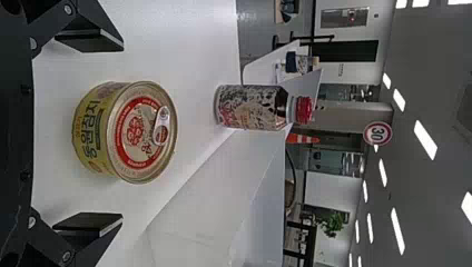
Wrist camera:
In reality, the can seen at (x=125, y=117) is 0.079 metres wide.
